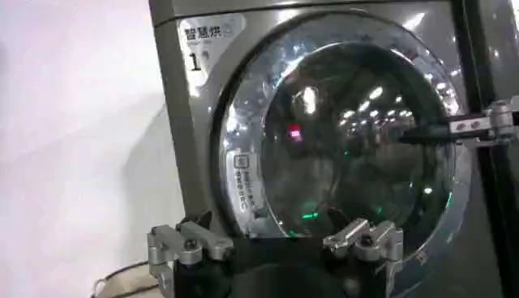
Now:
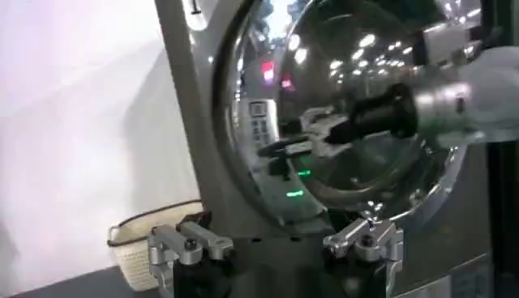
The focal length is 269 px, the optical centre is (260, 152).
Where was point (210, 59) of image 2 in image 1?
[209, 110]
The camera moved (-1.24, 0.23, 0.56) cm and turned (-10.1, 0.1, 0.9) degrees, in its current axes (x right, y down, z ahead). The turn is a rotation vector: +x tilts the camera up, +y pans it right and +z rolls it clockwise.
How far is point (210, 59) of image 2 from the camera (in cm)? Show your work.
In image 1: (209, 110)
Lens distortion: small
Corrected for the turn = (209, 110) rotated by (10.1, -0.1, -0.9) degrees = (205, 60)
Shift in x = 205 - 210 = -5 px, too small to triangulate
Depth by eye ≈ 47.8 cm
